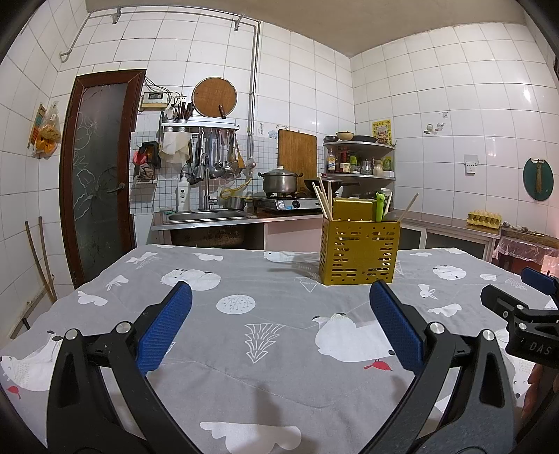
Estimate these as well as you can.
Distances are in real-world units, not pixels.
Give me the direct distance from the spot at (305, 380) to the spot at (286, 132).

Around 6 ft

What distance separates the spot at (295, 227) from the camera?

Around 5 ft

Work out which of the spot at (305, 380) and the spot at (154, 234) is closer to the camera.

The spot at (305, 380)

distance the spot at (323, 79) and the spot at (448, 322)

Around 8 ft

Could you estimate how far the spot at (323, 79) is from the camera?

Around 7 ft

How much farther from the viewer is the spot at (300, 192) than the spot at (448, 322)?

Around 6 ft

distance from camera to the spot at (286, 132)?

Around 6 ft

